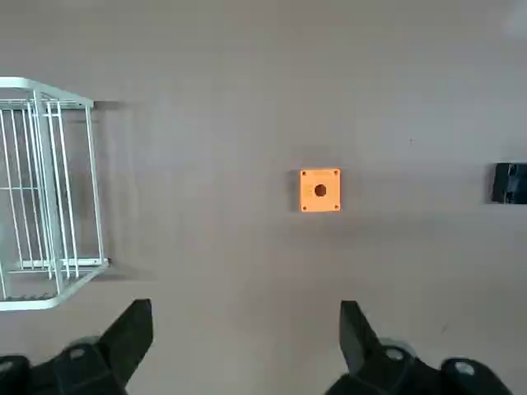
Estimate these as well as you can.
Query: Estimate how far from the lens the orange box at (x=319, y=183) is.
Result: 57.7 cm
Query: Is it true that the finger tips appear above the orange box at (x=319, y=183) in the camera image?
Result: no
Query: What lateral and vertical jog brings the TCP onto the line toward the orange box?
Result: right by 9.9 cm; up by 3.1 cm
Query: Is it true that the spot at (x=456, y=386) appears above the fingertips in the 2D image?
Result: no
